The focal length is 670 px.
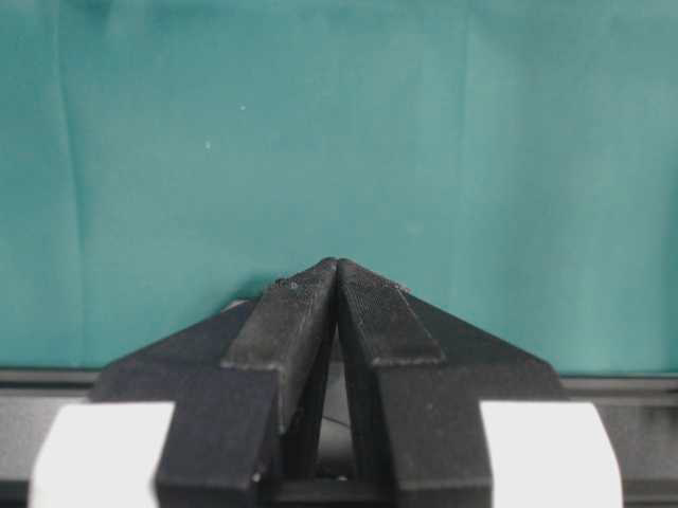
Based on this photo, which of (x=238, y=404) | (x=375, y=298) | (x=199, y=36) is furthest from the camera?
(x=199, y=36)

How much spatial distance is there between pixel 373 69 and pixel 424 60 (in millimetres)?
31

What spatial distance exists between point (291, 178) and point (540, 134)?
0.513ft

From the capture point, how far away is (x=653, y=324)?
43.4 centimetres

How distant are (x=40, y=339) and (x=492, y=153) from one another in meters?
0.301

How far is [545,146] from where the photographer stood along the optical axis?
1.370 feet

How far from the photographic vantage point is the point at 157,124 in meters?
0.403

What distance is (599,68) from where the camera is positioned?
1.362ft

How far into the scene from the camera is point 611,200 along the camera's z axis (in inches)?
16.66

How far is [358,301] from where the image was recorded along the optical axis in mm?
88

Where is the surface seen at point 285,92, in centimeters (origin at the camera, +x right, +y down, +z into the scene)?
(-2.5, -9.5, 40.6)

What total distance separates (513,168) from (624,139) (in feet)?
0.241

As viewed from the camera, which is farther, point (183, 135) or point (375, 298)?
point (183, 135)

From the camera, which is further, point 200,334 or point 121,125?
point 121,125

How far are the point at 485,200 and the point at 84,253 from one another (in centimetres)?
24.7

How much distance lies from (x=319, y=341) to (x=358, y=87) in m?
0.335

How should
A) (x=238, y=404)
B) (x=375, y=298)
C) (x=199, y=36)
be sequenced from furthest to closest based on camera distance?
(x=199, y=36)
(x=375, y=298)
(x=238, y=404)

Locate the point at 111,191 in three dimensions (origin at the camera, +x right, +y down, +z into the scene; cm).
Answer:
(-12.9, -3.5, 40.5)

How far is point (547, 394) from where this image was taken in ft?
0.192

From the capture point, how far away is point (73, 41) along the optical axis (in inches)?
15.61

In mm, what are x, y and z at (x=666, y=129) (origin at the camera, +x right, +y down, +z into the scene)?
(214, -76, 422)

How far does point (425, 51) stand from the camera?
40.7cm
